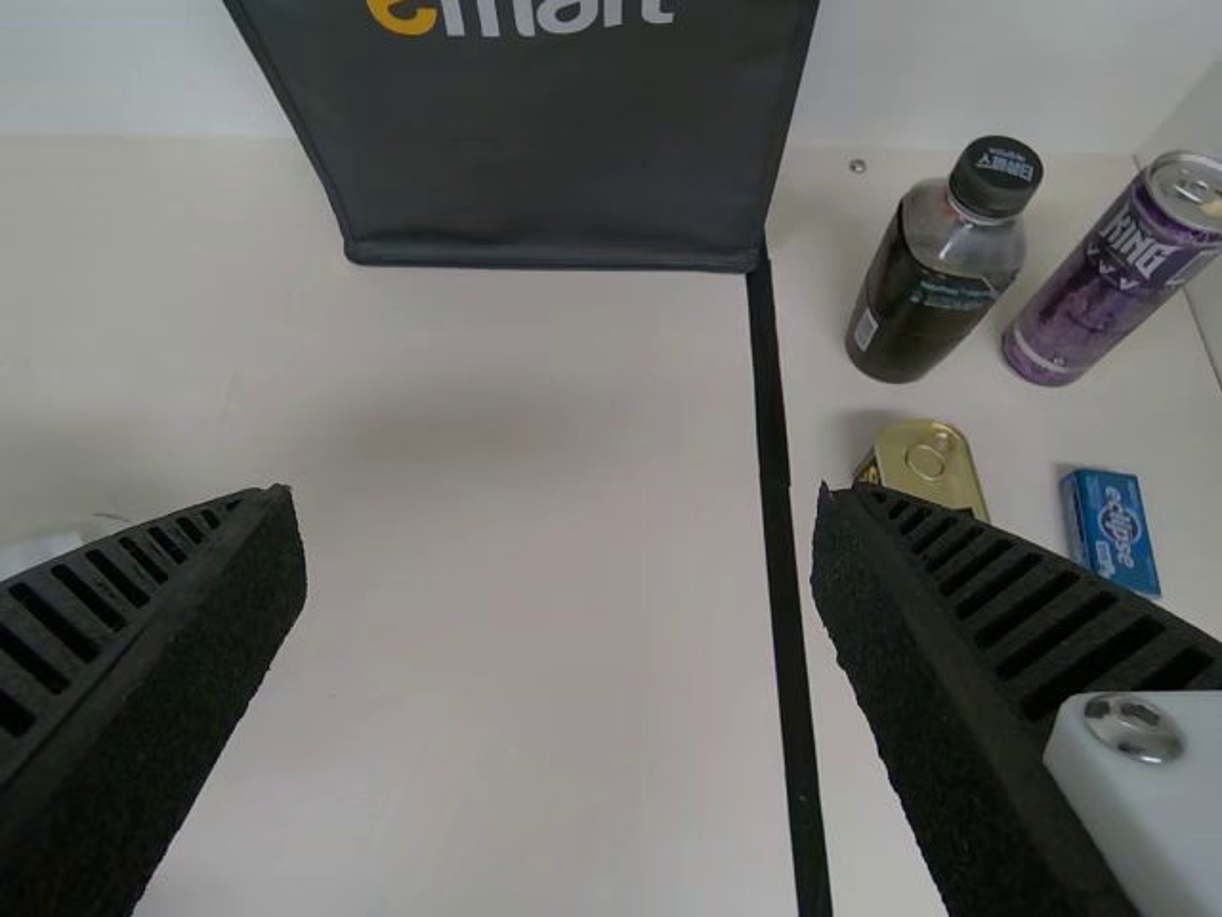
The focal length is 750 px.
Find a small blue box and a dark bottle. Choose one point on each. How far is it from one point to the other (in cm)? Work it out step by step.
Small blue box: at (1100, 501), depth ≈ 45.1 cm
Dark bottle: at (951, 249), depth ≈ 39.5 cm
Offset across the image ≈ 18.0 cm
Depth offset = 45.1 − 39.5 = 5.6 cm
Distance = √(offset across the image² + depth offset²) = √(18.0² + 5.6²) = 18.9 cm
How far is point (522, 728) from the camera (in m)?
0.411
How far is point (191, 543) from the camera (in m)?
0.094
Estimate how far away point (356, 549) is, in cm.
45.1
